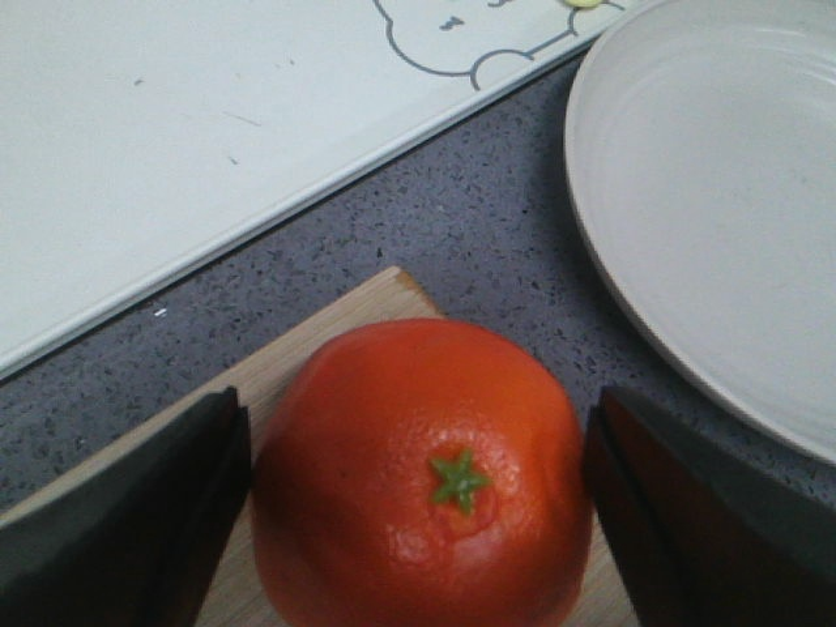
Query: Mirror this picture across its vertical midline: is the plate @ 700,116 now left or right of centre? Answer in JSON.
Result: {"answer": "left"}
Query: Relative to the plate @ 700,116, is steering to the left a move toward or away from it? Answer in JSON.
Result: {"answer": "away from"}
